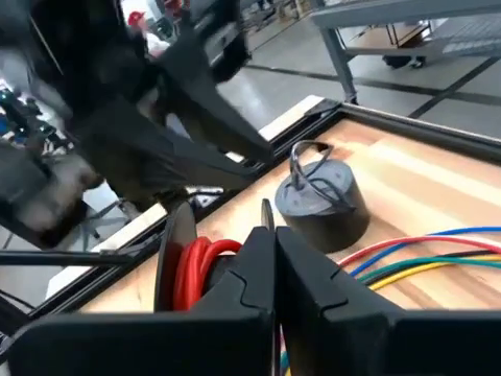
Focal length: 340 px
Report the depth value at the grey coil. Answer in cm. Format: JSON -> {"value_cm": 40}
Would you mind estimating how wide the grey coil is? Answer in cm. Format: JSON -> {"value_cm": 10}
